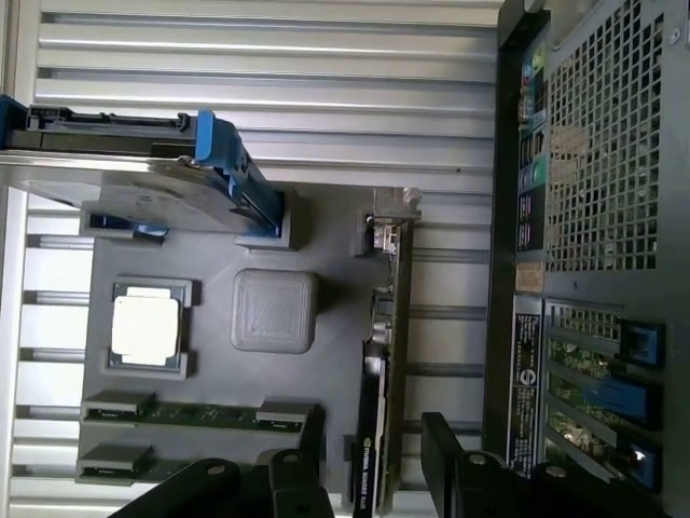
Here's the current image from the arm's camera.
[INFO] lens-to-pixel (618, 244) distance: 0.17 m
[INFO] lens-to-pixel (284, 227) distance: 0.25 m
[INFO] lens-to-pixel (444, 145) distance: 0.30 m
[INFO] lens-to-pixel (464, 259) distance: 0.30 m
